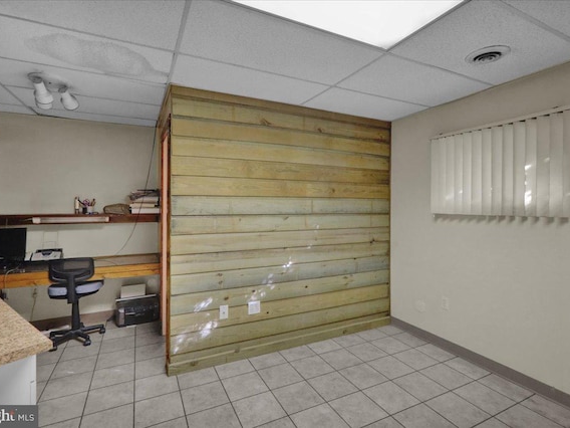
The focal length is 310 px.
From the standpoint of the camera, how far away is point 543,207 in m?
2.37

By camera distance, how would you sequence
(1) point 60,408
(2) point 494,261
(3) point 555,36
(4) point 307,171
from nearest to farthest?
(3) point 555,36, (1) point 60,408, (2) point 494,261, (4) point 307,171

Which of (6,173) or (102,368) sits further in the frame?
(6,173)

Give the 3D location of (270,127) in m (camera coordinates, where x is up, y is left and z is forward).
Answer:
(0.87, 0.14, 3.14)

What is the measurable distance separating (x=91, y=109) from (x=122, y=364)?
8.63 feet

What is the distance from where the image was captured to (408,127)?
3607 mm

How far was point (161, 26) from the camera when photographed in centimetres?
183

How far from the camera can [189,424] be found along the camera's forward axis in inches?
83.9

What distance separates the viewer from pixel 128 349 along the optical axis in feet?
10.6

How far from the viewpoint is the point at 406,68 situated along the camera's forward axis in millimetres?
2352

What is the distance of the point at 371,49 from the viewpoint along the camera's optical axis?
208 centimetres

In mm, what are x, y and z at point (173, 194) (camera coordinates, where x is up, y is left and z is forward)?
(170, 968, 2743)

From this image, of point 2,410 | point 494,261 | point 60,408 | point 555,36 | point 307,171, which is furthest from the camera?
point 307,171

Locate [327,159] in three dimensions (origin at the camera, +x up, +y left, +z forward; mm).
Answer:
(600, -470, 3444)

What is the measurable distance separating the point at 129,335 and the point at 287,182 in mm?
2478

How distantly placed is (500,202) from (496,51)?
1230 millimetres

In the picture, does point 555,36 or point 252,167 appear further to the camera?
point 252,167

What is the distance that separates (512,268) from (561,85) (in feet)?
4.76

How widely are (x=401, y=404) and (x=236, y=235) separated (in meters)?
1.93

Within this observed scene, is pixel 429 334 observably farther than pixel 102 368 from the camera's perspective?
Yes

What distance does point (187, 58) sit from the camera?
222 cm

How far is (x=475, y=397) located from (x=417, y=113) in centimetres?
275

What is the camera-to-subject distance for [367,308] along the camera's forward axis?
12.3 ft
